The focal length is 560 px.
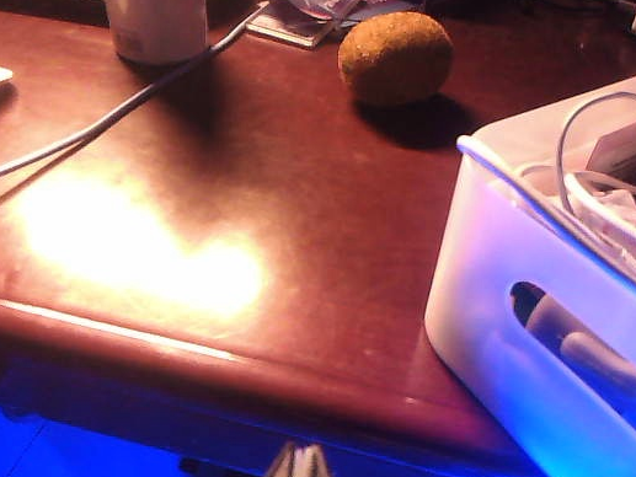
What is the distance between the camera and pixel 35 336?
23.3 cm

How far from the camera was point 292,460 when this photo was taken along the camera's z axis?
91 millimetres

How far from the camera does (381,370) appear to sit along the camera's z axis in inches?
8.67

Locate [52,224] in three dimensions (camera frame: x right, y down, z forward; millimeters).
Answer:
(-125, -7, 275)

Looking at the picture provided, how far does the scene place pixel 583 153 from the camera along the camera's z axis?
20.1 cm

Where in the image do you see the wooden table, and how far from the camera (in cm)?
(199, 266), 25.8 cm

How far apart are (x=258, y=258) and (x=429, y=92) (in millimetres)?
169

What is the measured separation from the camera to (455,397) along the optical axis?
213 millimetres

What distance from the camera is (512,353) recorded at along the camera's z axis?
187 millimetres

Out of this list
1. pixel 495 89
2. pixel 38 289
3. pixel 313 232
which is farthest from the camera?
pixel 495 89

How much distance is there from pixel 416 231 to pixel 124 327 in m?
0.14

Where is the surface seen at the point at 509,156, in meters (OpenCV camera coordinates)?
(0.064, -0.027, 0.183)

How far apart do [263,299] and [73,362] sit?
0.257 ft

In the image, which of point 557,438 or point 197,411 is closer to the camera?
point 557,438

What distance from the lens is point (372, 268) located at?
259 millimetres

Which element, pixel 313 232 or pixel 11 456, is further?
pixel 11 456

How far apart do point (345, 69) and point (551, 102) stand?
150 mm

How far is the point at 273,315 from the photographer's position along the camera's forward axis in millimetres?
239

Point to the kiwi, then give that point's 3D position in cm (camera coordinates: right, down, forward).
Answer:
[395, 58], at (4.6, -10.7, 32.9)
